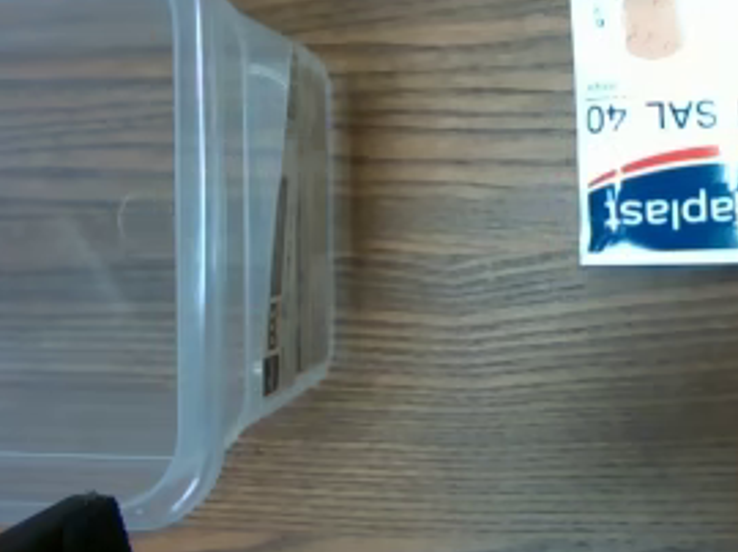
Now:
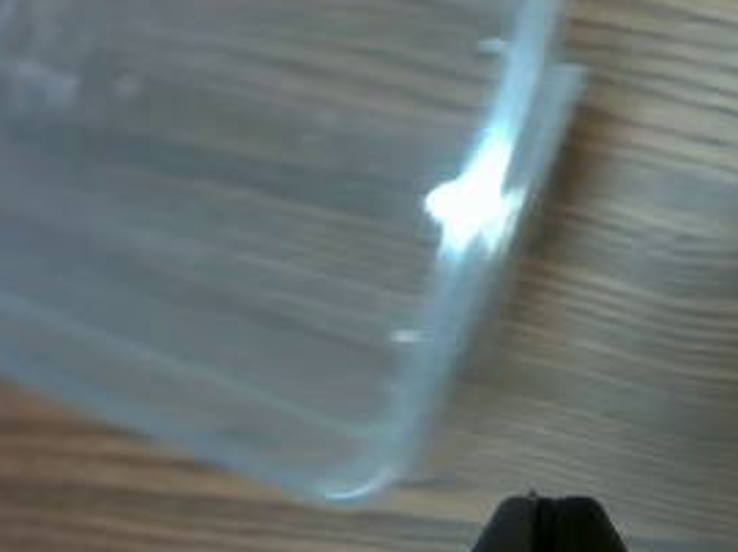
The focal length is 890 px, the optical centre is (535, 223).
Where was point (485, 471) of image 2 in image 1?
[317, 521]
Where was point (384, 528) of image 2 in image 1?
out of view
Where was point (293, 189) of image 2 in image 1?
[86, 291]
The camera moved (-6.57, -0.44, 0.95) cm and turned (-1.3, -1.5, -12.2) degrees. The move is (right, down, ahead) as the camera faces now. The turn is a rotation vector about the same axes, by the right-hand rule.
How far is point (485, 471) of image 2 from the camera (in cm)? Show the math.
Match in image 1: (317, 521)
Lens distortion: small
Without the rotation = (317, 521) rotated by (1.3, 1.5, 12.2) degrees = (288, 447)
Disparity in x = 288 - 485 = -197 px
Pixels from centre = 288 - 535 = -247 px
Depth = (focal length * move right - pixels from centre * move ahead) / disparity = (890 * (-6.57) - (-247) * 0.95) / (-197) = (-5847.3 - (-234.65)) / (-197) = -5612.65 / (-197) = 28.5 cm
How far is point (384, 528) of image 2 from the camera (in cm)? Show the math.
Match in image 1: out of view, so can't triangulate
Depth ~ 29.2 cm
